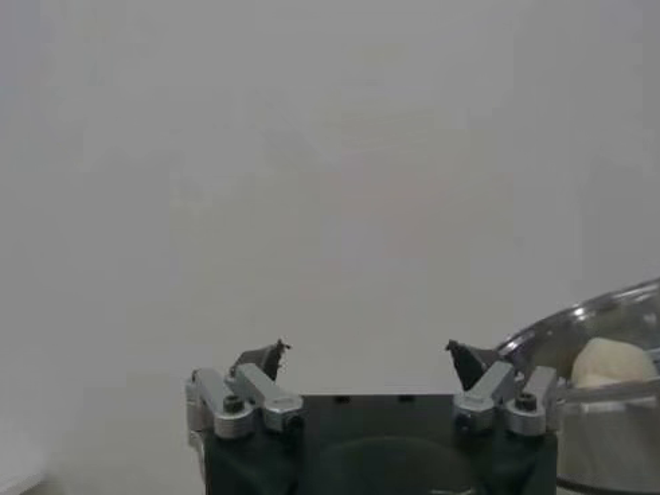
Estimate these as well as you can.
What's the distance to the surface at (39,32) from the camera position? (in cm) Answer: Approximately 67 cm
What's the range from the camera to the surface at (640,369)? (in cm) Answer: Approximately 40 cm
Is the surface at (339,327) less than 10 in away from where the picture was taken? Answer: No
